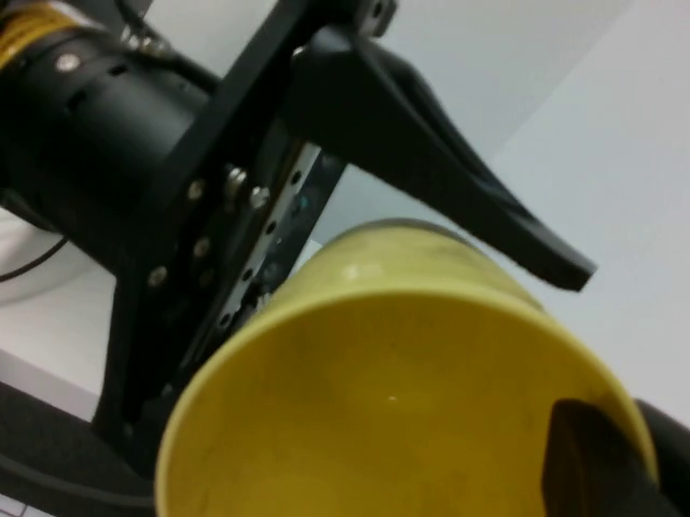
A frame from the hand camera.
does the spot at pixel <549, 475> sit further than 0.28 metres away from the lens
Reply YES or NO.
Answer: NO
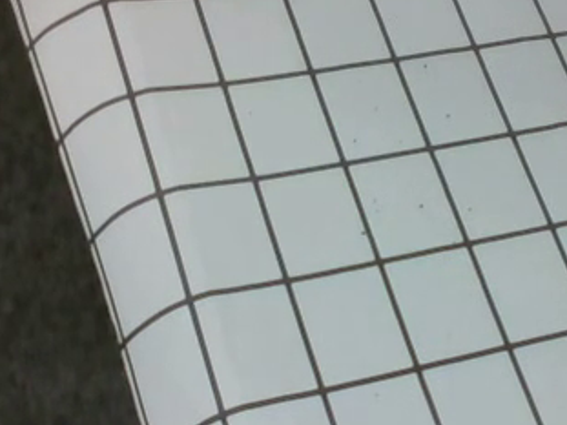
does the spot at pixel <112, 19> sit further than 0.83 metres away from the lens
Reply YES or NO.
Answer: NO
